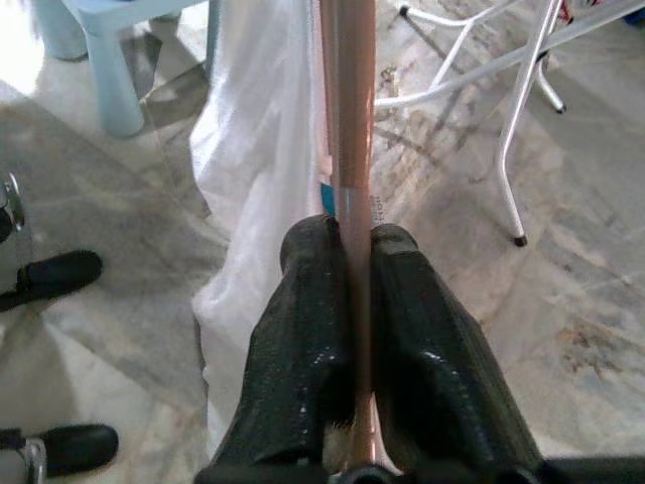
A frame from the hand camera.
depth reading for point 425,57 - 1.20 meters
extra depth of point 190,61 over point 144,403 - 0.31 meters
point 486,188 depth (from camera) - 1.08 meters
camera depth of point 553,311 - 0.98 meters
